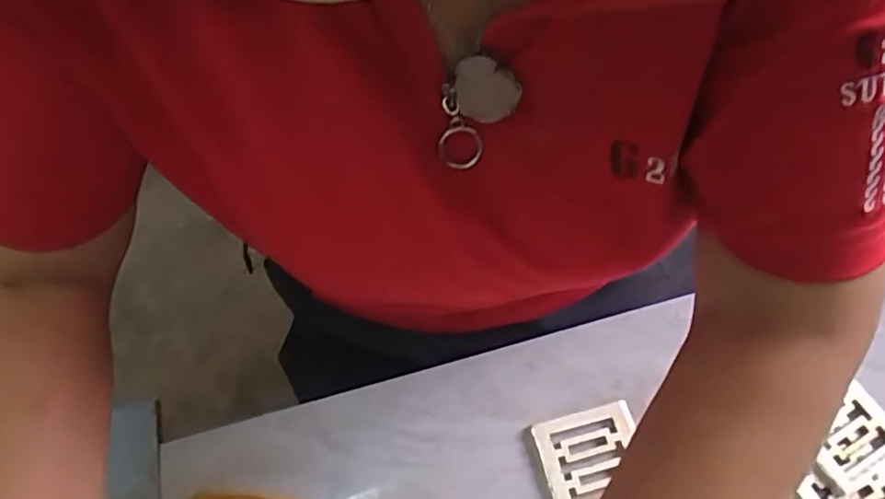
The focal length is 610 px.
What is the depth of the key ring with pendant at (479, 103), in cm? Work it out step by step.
Edge pixels: (507, 68), (443, 162)
Actual size ≈ 4.9 cm
Size in pixels = √((507 − 443)² + (162 − 68)²) = 114 px
Depth = focal length × actual size ÷ size in pixels = 610 × 4.9 ÷ 114 = 26.2 cm
